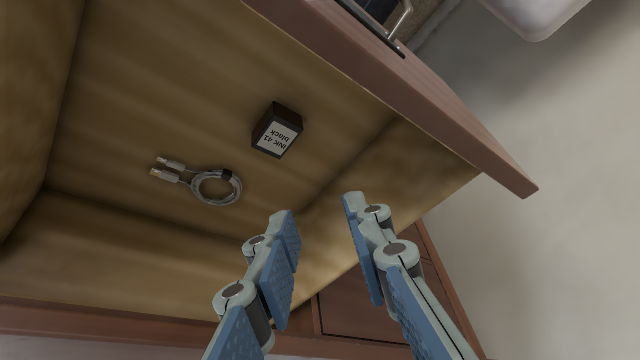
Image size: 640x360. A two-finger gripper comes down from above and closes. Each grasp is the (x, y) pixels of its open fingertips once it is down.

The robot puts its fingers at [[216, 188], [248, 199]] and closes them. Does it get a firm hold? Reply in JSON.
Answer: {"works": true}

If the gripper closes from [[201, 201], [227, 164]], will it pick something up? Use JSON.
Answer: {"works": true}

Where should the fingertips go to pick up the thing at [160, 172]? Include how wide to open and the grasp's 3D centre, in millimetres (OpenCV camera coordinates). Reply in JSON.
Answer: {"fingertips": [[223, 183], [245, 196]], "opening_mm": 43, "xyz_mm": [-129, 16, 460]}

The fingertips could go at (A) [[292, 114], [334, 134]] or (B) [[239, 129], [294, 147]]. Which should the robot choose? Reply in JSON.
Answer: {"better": "B", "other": "finger_hits_object"}

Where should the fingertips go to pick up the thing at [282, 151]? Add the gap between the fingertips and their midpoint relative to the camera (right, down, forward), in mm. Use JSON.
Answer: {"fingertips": [[245, 111], [301, 142]], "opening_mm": 83, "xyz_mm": [-57, -66, 386]}

